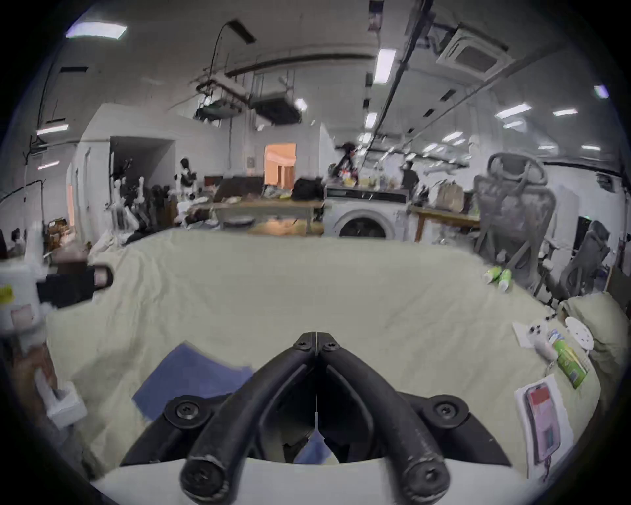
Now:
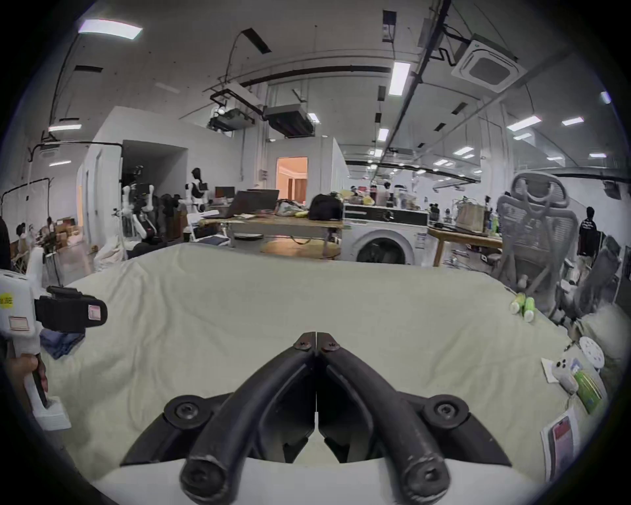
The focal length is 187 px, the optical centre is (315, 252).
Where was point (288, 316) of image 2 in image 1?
[267, 278]
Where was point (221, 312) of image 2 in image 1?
[210, 278]
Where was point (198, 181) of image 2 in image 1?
[187, 171]
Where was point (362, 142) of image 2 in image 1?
[350, 128]
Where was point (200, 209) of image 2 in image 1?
[190, 198]
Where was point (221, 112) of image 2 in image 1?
[207, 103]
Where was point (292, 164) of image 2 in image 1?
[281, 151]
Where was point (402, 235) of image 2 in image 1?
[381, 214]
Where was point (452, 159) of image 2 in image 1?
[441, 145]
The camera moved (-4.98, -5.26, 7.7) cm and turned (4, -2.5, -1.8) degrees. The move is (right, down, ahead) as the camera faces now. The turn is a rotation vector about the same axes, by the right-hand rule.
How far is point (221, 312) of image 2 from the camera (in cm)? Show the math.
Same point in image 1: (210, 278)
Lens distortion: too large to triangulate
Depth by eye ≈ 42.7 cm
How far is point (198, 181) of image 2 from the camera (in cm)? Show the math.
Same point in image 1: (187, 171)
Lens distortion: too large to triangulate
Depth by eye ≈ 305.4 cm
